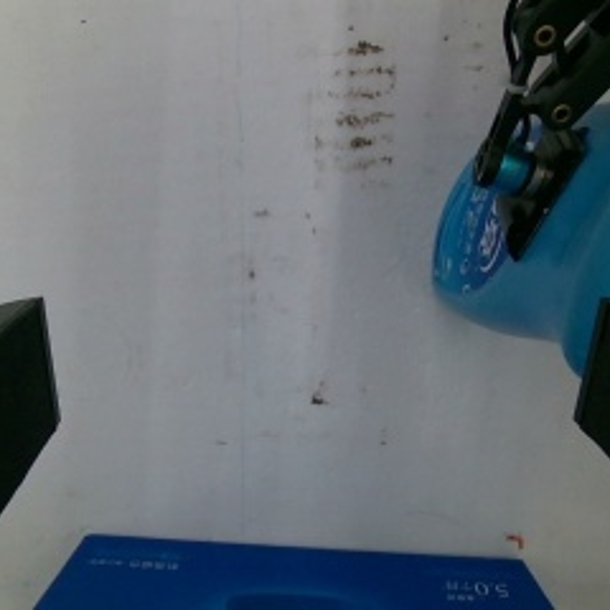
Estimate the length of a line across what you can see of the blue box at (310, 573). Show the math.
Real size ≈ 24.4 cm
Endpoints: (62, 573), (529, 573)
Size in the image = 529 - 62 = 467 px
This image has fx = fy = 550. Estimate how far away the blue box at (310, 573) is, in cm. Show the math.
Distance = focal length × real size / size in the image = 550 × 24.4 / 467 = 28.7 cm
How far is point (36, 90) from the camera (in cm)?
28.2
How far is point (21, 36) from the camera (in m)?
0.278
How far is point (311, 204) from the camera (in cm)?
28.3
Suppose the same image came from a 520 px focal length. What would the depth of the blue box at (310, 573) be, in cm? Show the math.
Distance = focal length × real size / size in the image = 520 × 24.4 / 467 = 27.2 cm
